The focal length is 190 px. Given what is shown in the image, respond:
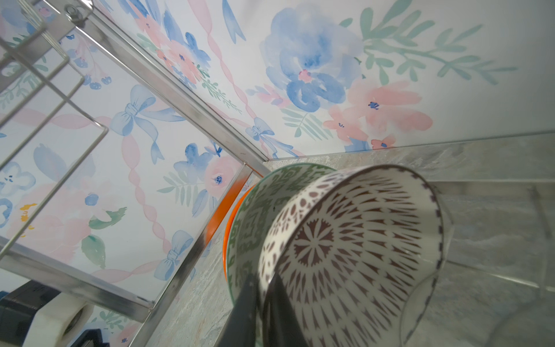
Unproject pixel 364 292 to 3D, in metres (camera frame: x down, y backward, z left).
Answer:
(0.073, -0.128, -0.067)

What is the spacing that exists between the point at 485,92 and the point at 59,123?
75.9 cm

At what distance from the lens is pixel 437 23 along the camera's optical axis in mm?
155

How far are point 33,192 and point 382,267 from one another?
0.698 meters

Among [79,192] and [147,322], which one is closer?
[147,322]

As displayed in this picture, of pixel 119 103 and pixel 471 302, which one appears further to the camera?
pixel 119 103

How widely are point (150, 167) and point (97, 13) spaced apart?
1.238 feet

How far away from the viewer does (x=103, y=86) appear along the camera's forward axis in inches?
20.18

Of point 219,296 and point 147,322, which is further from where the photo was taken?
point 219,296

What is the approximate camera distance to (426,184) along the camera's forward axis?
10.2 centimetres

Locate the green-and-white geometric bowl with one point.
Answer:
(255, 216)

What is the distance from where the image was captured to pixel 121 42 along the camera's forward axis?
1.659ft

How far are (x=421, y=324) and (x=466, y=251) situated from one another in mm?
63

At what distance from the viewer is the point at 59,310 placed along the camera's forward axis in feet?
0.453

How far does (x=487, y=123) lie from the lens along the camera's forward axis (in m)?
0.186

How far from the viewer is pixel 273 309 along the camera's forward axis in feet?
0.238

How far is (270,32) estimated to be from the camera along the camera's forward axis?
255mm

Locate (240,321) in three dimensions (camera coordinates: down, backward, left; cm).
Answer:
(4.6, -6.5, 0.7)
